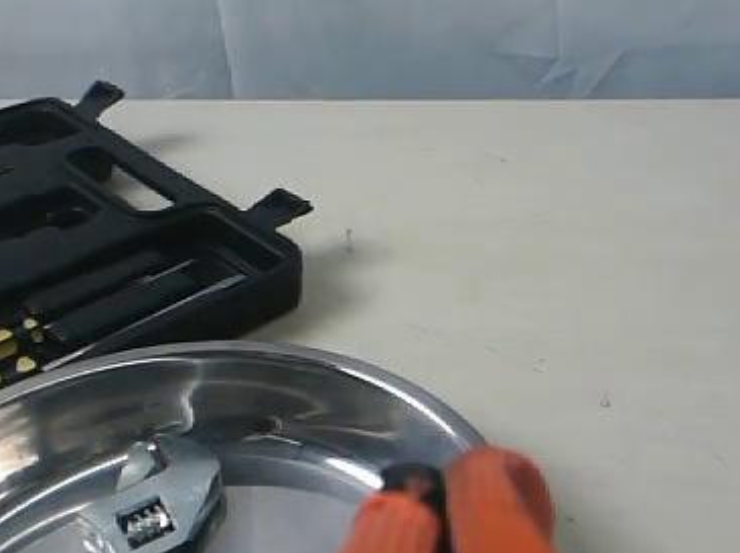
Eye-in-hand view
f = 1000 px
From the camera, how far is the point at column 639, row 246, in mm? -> 514 mm
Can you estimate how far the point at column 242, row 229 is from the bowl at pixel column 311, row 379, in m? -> 0.135 m
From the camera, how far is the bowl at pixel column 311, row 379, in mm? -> 386 mm
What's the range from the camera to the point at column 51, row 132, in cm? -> 61.7 cm
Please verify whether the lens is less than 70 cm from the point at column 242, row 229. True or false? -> true
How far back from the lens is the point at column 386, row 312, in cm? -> 47.7 cm
